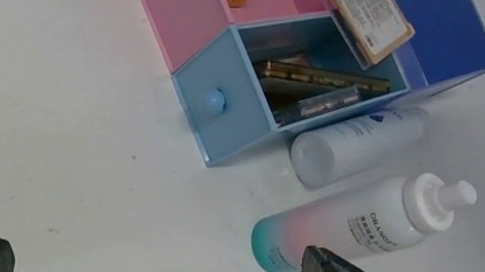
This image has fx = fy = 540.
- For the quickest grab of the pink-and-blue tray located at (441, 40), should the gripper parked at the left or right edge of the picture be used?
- right
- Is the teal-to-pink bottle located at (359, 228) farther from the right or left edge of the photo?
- left
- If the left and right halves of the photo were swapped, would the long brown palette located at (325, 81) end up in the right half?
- no
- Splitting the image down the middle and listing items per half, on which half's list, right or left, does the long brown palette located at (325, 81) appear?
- right
